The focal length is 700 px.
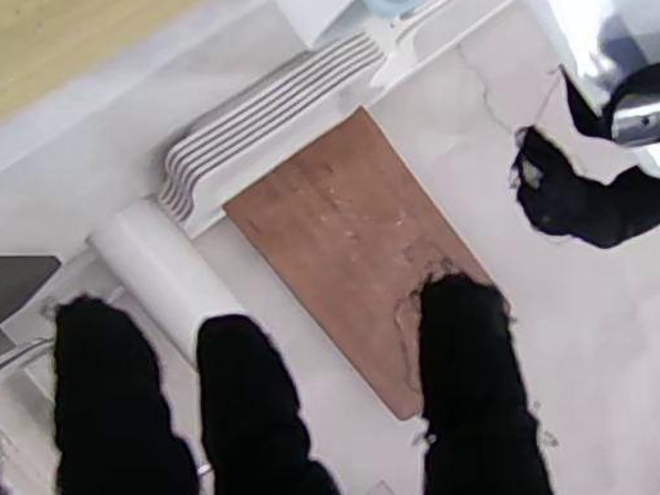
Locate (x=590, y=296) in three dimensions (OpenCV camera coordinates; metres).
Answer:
(0.261, 0.050, 0.685)

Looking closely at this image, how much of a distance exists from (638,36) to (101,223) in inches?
17.72

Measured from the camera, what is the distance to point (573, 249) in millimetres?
687

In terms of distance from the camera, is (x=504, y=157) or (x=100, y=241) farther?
(x=504, y=157)

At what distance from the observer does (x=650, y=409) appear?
68.8cm

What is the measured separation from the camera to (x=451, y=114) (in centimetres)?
66.4

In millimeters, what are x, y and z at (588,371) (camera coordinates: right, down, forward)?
(255, 122, 672)

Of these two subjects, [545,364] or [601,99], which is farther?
[545,364]

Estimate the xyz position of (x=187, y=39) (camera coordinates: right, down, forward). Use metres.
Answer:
(-0.109, -0.161, 0.552)

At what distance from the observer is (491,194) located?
666mm

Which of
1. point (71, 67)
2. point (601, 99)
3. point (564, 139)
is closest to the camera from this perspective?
point (601, 99)

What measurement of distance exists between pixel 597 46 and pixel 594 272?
529 millimetres

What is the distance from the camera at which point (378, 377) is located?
0.618 meters

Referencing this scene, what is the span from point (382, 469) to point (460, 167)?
28.7 centimetres

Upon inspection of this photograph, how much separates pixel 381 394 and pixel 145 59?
340 mm

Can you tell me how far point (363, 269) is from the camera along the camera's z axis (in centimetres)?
61.2

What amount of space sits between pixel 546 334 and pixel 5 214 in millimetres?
478

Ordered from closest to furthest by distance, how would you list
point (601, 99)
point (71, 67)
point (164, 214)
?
point (601, 99) < point (71, 67) < point (164, 214)

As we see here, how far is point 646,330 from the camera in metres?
0.700

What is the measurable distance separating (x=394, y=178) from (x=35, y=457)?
0.365 m

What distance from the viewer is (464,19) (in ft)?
2.209

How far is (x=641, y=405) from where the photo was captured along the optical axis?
68.5 cm
